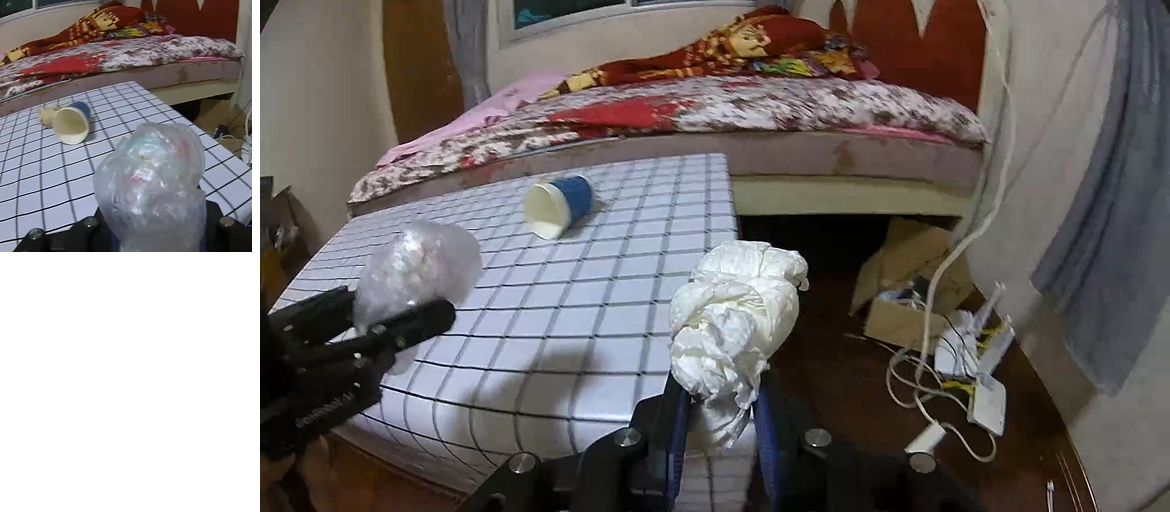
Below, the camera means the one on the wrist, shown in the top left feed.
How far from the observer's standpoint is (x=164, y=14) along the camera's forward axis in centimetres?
145.6

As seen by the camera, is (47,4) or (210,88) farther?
(47,4)

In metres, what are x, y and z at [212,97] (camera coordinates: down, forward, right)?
(-0.173, 0.999, 0.494)

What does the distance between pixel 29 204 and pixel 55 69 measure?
0.49m

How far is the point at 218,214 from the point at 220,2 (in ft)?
4.07

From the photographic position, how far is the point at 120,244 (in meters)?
0.08

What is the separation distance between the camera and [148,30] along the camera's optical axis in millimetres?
1341

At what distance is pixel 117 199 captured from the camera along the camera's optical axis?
83mm

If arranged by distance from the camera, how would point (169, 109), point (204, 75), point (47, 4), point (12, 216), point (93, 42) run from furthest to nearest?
point (47, 4) > point (93, 42) > point (204, 75) > point (169, 109) > point (12, 216)

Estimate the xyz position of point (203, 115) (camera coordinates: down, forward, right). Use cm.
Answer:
(-6.6, 103.4, 45.3)

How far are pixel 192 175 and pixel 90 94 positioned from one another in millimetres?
510

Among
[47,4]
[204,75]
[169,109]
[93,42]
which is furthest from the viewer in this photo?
[47,4]

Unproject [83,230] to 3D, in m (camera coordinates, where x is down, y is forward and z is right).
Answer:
(0.045, 0.073, -0.021)

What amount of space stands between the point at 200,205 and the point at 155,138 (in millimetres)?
42

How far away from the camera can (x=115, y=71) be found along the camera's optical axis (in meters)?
0.67

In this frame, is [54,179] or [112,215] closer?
[112,215]

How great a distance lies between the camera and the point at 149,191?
8.0 cm

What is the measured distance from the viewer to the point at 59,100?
56.0cm

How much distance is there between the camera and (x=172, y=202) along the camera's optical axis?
0.246 feet

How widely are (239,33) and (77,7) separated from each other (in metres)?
1.68

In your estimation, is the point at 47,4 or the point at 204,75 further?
the point at 47,4

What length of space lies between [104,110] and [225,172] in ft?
1.03

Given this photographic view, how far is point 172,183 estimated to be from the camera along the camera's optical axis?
0.08m
